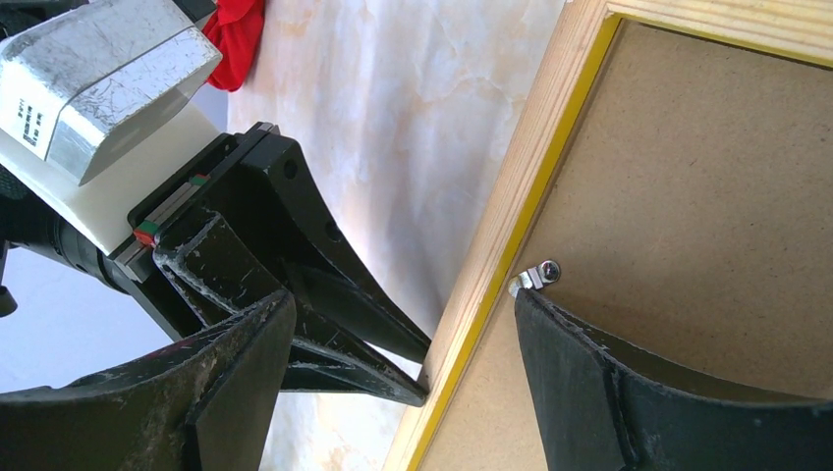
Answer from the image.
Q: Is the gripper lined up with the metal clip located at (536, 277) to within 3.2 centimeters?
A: No.
